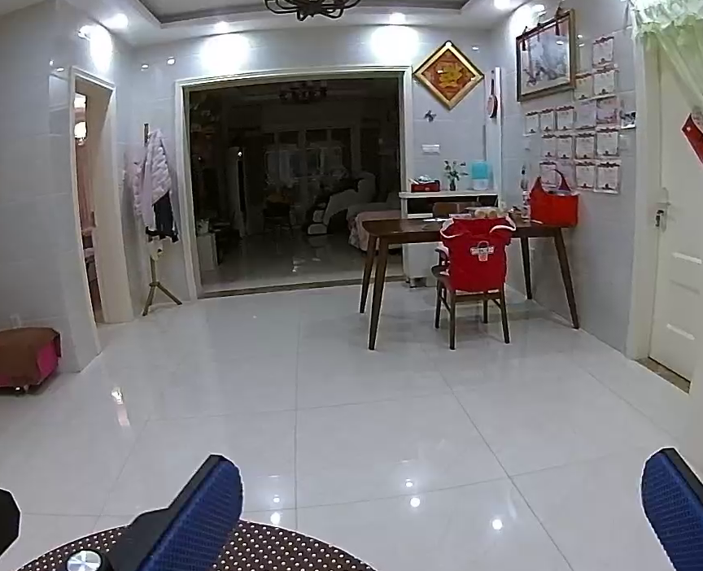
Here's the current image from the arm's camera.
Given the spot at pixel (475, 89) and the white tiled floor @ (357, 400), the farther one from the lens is the spot at pixel (475, 89).
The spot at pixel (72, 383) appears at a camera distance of 2.87 metres.
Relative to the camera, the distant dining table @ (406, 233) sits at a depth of 3.13 metres.
